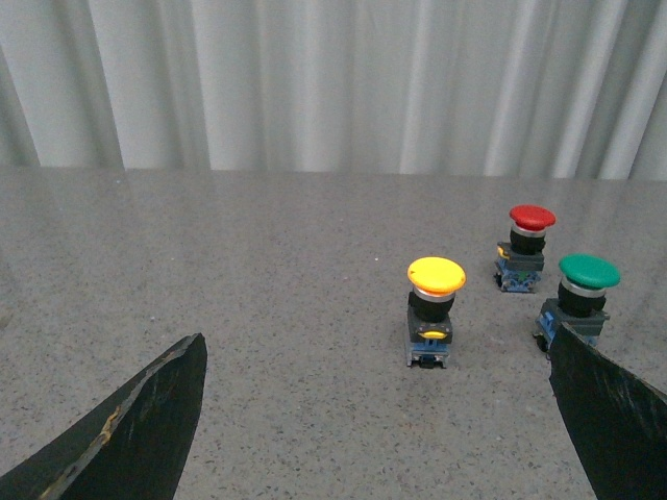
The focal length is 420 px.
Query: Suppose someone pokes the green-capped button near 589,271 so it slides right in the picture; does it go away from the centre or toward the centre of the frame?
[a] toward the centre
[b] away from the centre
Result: [b] away from the centre
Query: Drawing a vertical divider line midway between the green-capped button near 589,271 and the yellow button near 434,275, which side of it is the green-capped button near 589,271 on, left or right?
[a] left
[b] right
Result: [b] right
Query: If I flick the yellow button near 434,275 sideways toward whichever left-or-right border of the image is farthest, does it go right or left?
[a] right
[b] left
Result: [b] left
